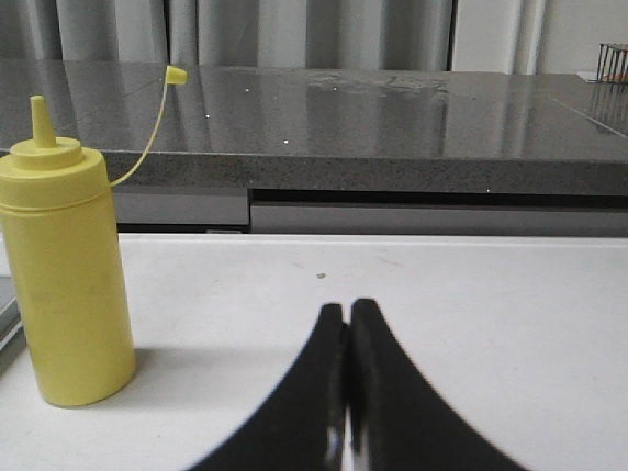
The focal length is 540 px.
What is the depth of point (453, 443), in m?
0.066
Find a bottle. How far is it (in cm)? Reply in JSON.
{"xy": [57, 208], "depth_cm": 31.2}
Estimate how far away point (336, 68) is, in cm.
122.2
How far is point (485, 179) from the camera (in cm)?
58.2
